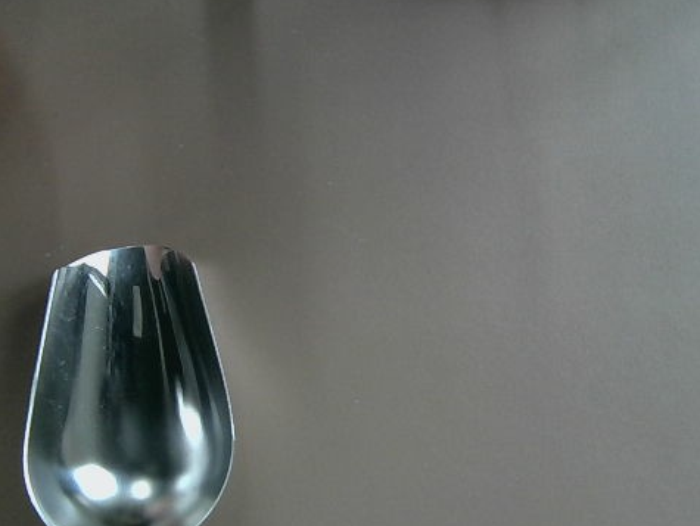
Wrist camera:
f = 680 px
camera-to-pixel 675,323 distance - 36 centimeters
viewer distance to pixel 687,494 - 35 centimeters
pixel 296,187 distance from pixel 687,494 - 26 centimeters
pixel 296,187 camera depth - 36 centimeters
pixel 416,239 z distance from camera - 36 centimeters
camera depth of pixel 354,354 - 35 centimeters
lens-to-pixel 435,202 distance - 36 centimeters
